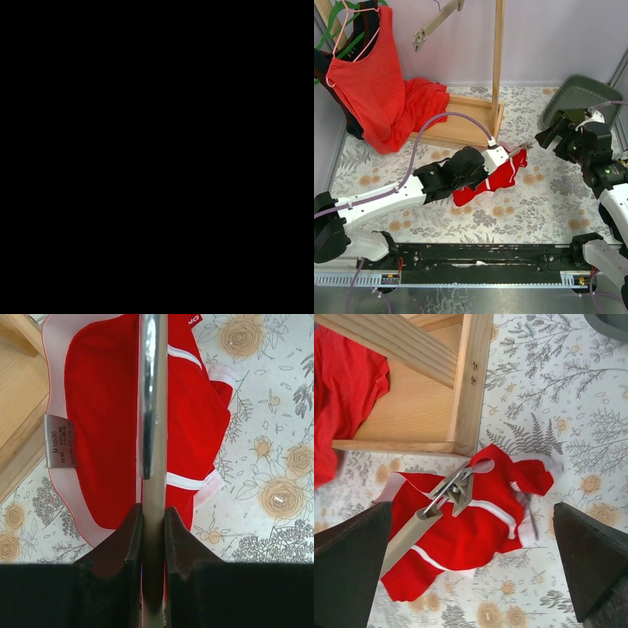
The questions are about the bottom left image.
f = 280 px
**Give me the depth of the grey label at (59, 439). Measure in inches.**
Roughly 6.9 in.

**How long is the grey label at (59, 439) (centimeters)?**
3.2 cm or so.

